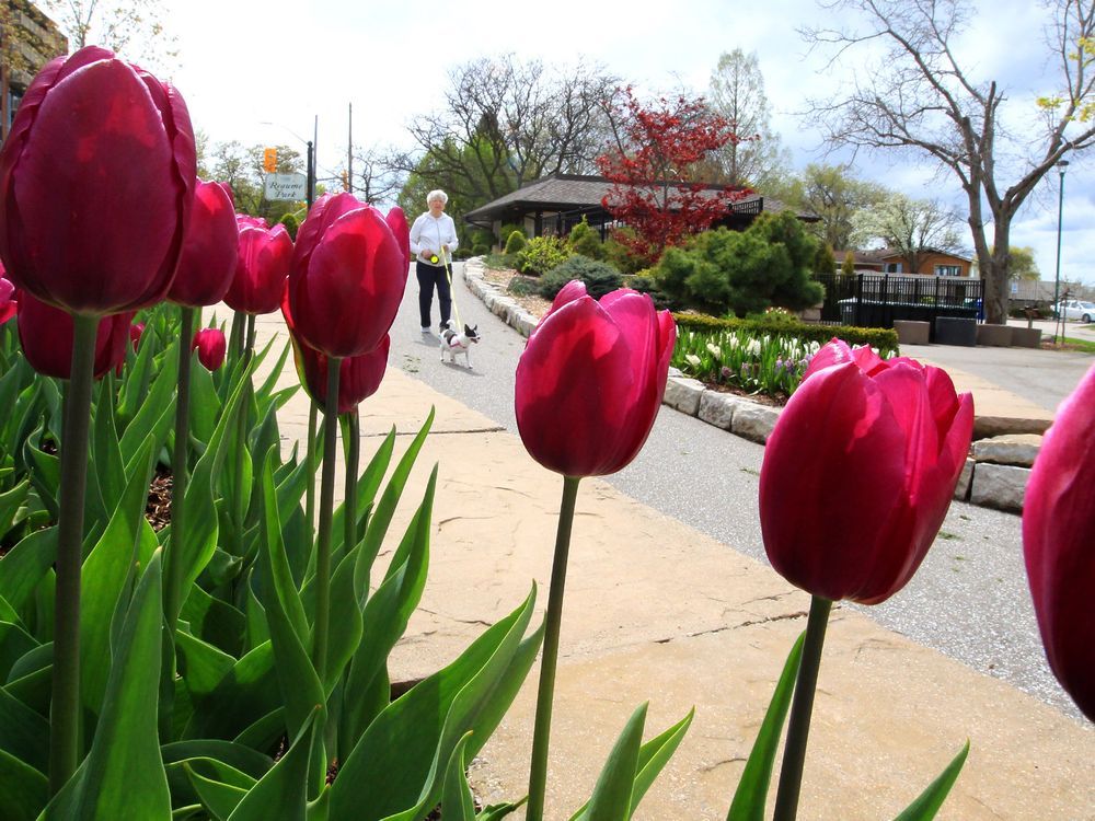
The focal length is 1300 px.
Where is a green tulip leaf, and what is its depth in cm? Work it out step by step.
Position in the image: (287, 616)
Edges: (272, 448), (300, 730)
Span in the image = √((300 - 272)² + (730 - 448)²) = 283 px
True span ≈ 12.5 cm
Depth = focal length × true span / span in the image = 1300 × 12.5 / 283 = 57.4 cm
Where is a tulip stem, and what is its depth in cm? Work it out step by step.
Position in the image: (69, 561)
Edges: (56, 794), (79, 314)
Span in the image = √((79 - 56)² + (794 - 314)²) = 481 px
True span ≈ 17.6 cm
Depth = focal length × true span / span in the image = 1300 × 17.6 / 481 = 47.6 cm
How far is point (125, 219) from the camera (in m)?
0.480
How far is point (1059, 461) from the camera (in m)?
0.405
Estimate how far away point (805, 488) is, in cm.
46.8
